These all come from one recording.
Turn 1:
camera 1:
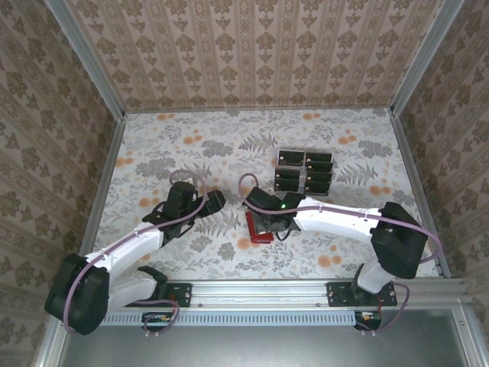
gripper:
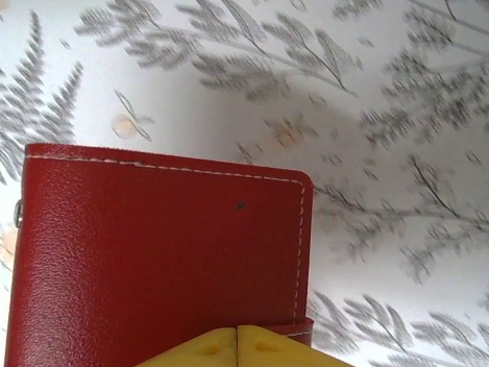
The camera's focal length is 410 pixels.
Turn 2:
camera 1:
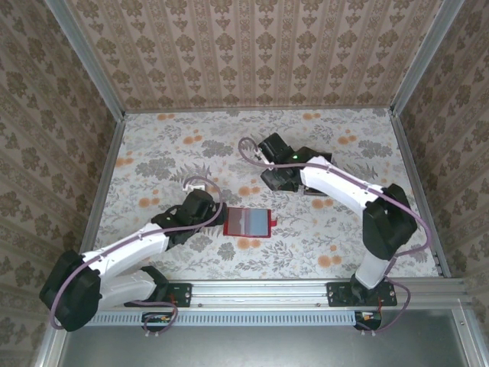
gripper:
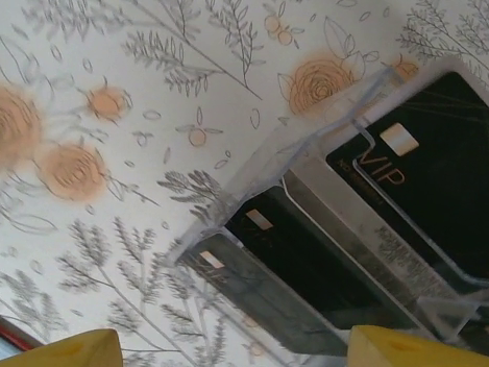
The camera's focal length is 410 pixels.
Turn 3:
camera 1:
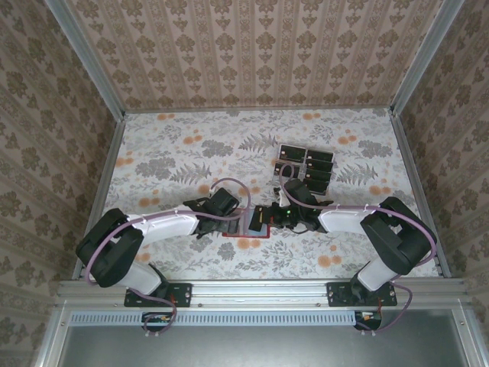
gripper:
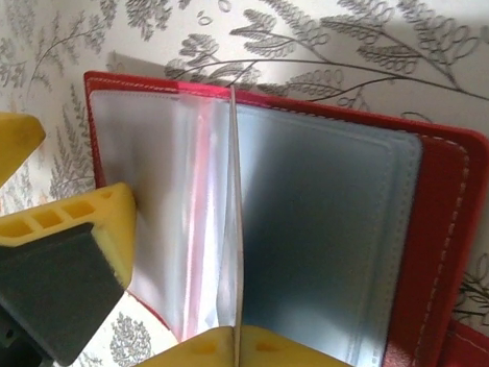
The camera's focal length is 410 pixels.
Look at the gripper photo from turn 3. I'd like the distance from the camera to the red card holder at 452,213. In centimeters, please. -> The red card holder at 452,213 lies at roughly 8cm from the camera.
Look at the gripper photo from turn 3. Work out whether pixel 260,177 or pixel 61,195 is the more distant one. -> Comparing pixel 61,195 and pixel 260,177, the more distant object is pixel 61,195.
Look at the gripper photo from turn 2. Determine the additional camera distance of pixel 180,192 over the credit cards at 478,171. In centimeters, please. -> Pixel 180,192 sits deeper in the scene than the credit cards at 478,171, by 7cm.
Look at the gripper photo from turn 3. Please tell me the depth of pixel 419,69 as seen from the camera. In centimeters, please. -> Along the camera's viewing axis, pixel 419,69 is 9cm out.
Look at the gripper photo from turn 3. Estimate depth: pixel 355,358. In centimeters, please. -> The estimated depth of pixel 355,358 from the camera is 10cm.
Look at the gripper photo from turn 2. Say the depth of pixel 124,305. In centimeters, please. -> The distance between the camera and pixel 124,305 comes out to 20cm.
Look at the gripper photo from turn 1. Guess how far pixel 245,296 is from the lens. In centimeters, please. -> The range from the camera to pixel 245,296 is 10cm.
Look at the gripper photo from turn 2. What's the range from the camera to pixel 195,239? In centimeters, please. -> In camera coordinates, pixel 195,239 has a depth of 20cm.
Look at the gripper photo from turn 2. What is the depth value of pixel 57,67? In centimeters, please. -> The estimated depth of pixel 57,67 from the camera is 20cm.
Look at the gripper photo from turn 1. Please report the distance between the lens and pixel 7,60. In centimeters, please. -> The camera depth at pixel 7,60 is 16cm.
